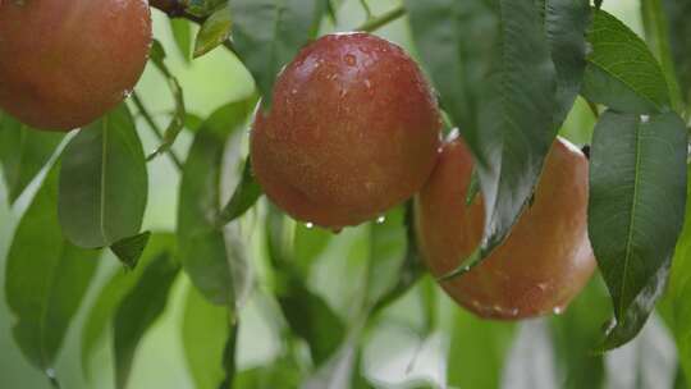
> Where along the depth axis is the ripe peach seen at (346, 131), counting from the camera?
The depth is 805 millimeters.
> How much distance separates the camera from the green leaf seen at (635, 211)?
Its depth is about 787 millimeters.
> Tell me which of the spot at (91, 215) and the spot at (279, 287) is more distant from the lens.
The spot at (279, 287) sits farther back.
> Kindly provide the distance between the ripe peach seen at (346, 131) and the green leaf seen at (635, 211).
108 millimeters
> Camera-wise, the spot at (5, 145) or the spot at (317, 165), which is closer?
The nearer one is the spot at (317, 165).
